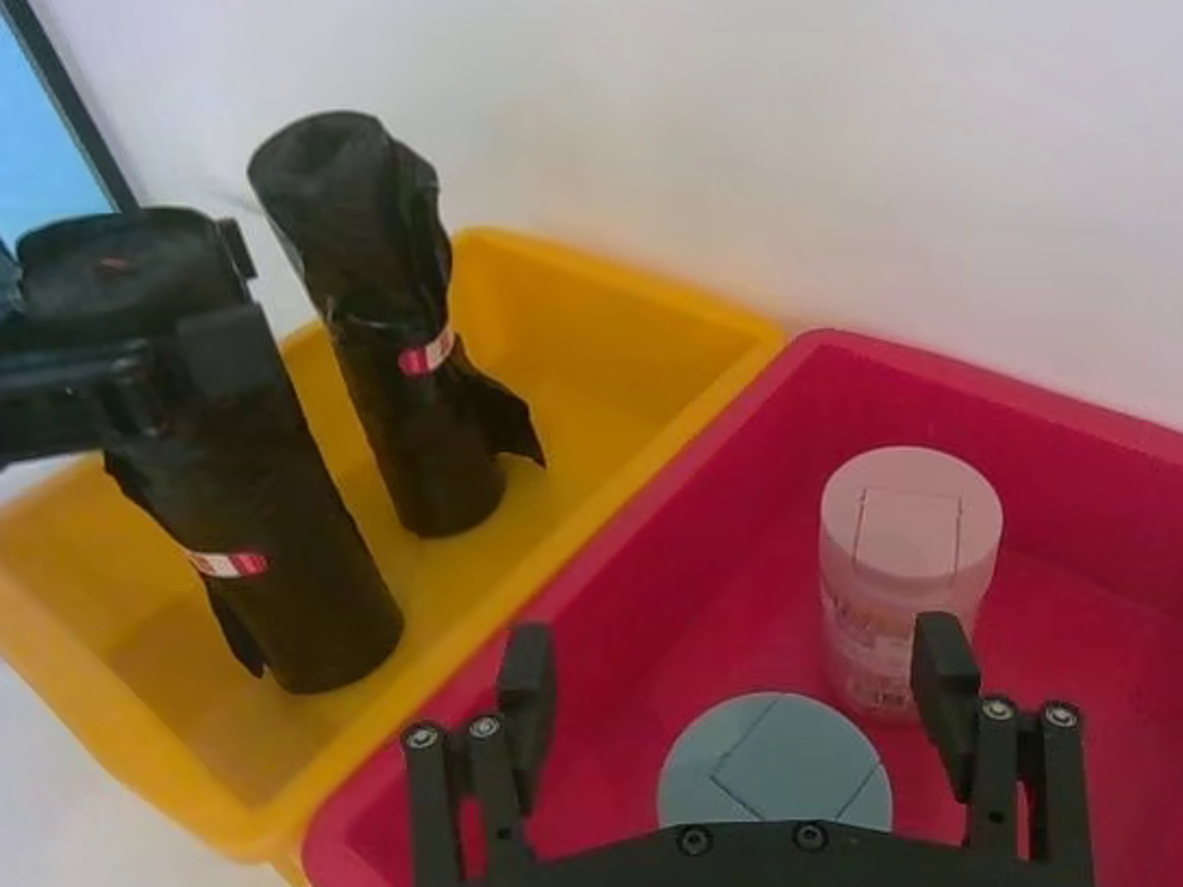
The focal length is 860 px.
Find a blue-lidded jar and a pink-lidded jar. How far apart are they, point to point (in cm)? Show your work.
Blue-lidded jar: pixel (775, 764), depth ≈ 18.2 cm
Pink-lidded jar: pixel (910, 579), depth ≈ 22.1 cm
Difference in the image plane ≈ 5.1 cm
Depth difference = 22.1 - 18.2 = 3.9 cm
Straight-line distance = √(difference in the image plane² + depth difference²) = √(5.1² + 3.9²) = 6.4 cm
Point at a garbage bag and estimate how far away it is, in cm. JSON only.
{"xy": [246, 488], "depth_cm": 23.1}
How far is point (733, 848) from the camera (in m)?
0.109
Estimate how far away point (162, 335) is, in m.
0.188
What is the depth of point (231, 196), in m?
0.595
